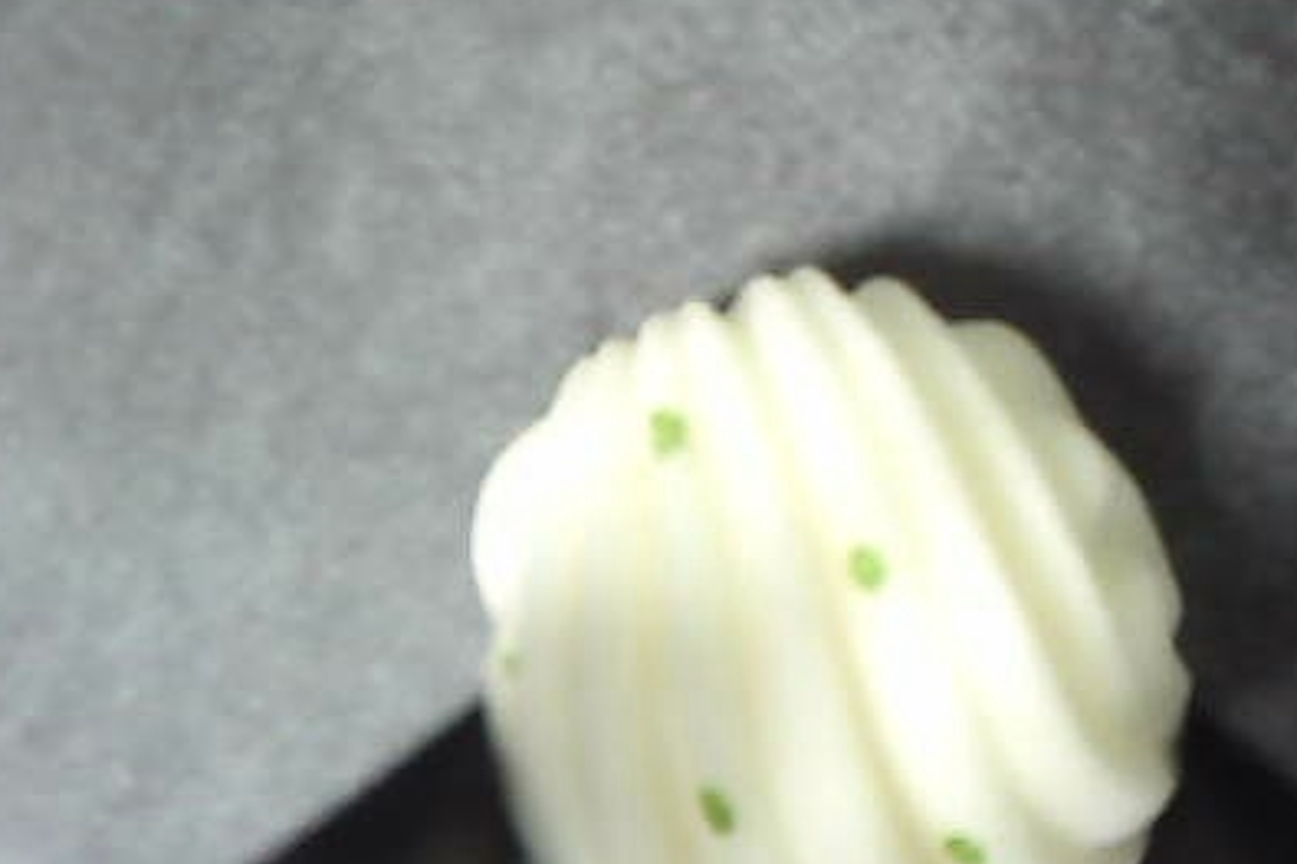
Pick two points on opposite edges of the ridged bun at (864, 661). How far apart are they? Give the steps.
Physical size ≈ 4.7 cm
Edge pixels: (512, 791), (1163, 552)
Size in the image = √((1163 − 512)² + (791 − 552)²) = 693 px
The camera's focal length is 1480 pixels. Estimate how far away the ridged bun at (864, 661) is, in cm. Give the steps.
Depth = focal length × physical size / size in the image = 1480 × 4.7 / 693 = 10.0 cm
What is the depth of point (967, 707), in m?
0.09
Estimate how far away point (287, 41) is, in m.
0.12
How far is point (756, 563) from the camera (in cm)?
9.3
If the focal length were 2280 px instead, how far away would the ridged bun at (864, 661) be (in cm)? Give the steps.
Depth = focal length × physical size / size in the image = 2280 × 4.7 / 693 = 15.5 cm
